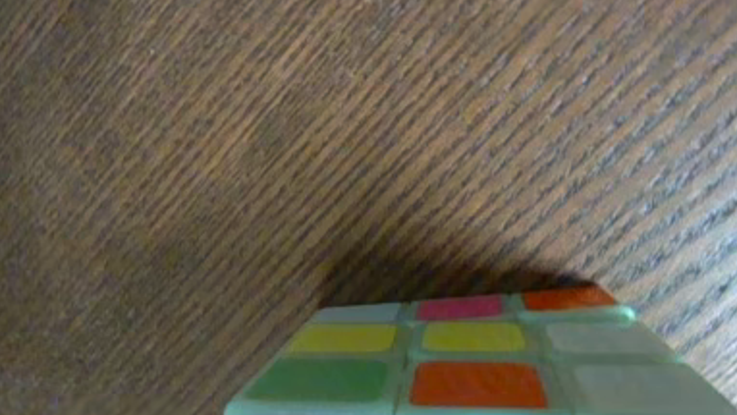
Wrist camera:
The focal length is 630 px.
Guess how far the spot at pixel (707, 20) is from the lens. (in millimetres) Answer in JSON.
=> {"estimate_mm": 109}
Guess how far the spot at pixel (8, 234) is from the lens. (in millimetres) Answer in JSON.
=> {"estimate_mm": 133}
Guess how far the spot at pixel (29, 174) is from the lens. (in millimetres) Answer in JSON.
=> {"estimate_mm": 131}
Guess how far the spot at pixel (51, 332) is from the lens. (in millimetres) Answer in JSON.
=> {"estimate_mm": 134}
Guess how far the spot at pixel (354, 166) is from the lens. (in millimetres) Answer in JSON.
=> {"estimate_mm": 121}
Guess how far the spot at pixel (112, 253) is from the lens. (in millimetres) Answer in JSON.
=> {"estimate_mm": 130}
